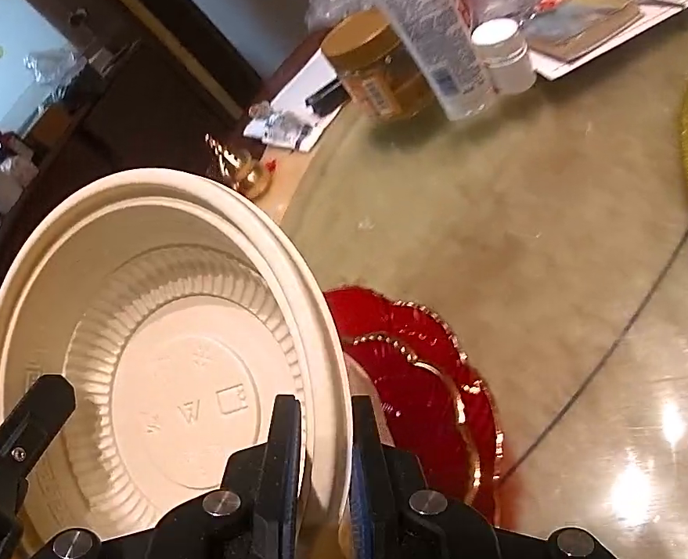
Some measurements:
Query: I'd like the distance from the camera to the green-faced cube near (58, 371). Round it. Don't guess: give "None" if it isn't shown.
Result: None
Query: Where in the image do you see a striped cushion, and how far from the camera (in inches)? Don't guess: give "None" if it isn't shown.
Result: None
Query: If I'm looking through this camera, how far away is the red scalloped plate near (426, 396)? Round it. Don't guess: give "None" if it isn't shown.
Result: 8 inches.
